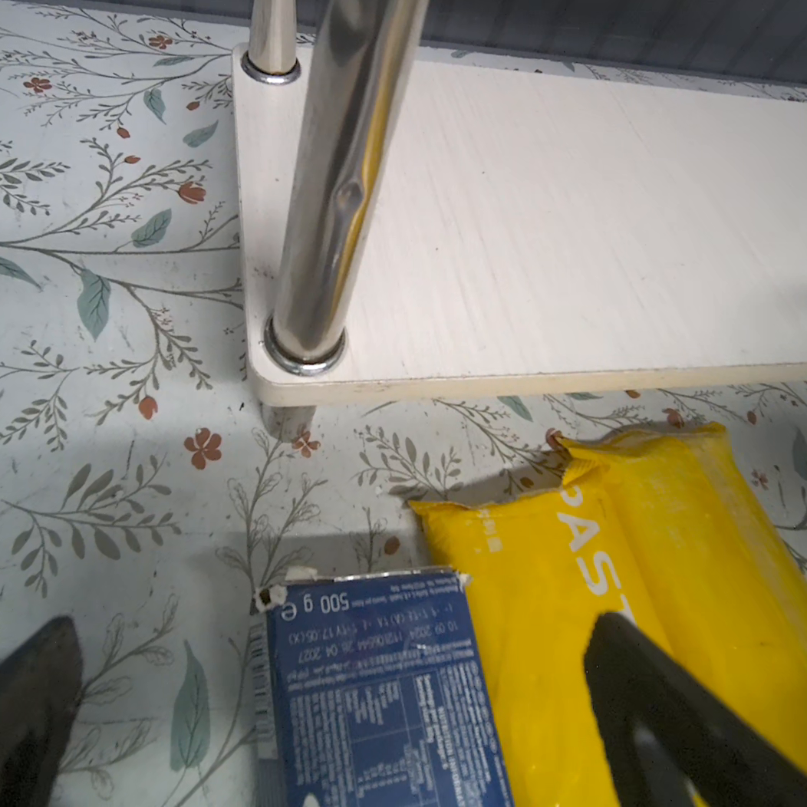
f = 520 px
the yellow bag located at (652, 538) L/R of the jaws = right
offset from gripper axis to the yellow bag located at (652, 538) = right 0.133 m, down 0.075 m
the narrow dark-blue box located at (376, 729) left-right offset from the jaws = right 0.013 m
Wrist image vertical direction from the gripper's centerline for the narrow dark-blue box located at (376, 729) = down
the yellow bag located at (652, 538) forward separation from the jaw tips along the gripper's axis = 0.095 m
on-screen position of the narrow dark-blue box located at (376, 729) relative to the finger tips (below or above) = below
